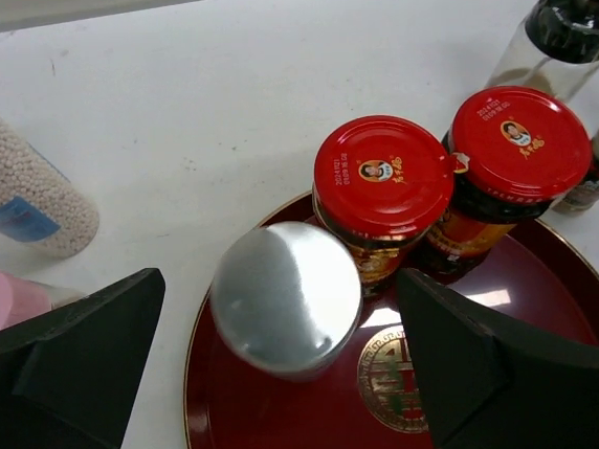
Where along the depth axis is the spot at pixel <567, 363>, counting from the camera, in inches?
2.4 inches
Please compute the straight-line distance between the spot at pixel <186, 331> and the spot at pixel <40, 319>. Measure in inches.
8.5 inches
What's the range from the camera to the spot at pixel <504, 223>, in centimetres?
22.1 centimetres
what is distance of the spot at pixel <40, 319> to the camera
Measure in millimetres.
95 millimetres
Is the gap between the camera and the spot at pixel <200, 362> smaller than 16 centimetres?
No
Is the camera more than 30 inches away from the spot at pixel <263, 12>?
No
